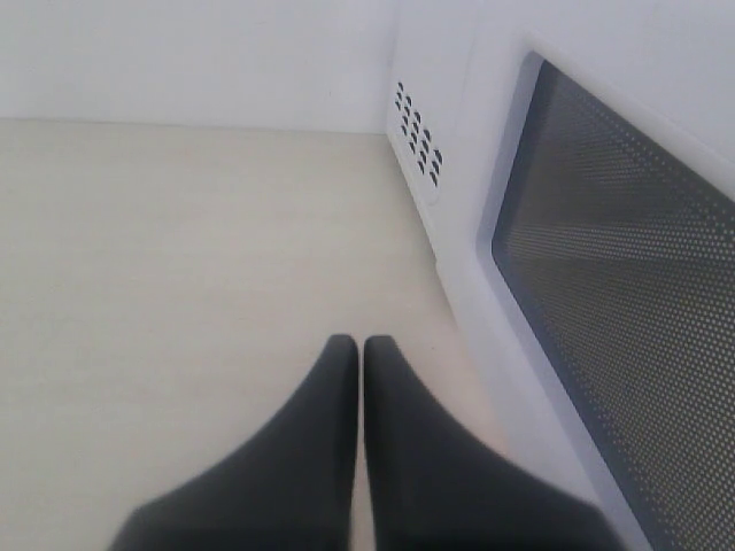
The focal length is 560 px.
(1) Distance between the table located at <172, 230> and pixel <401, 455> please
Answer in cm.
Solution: 43.9
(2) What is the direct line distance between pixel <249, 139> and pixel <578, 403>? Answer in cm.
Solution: 48.7
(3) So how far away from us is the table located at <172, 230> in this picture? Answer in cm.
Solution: 47.4
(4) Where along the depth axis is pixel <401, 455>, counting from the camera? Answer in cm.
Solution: 7.0
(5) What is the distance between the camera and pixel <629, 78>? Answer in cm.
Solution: 20.0
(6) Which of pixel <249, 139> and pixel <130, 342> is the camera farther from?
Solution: pixel <249, 139>
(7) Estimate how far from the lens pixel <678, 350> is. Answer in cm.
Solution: 19.1
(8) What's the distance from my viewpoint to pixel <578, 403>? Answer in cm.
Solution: 25.1
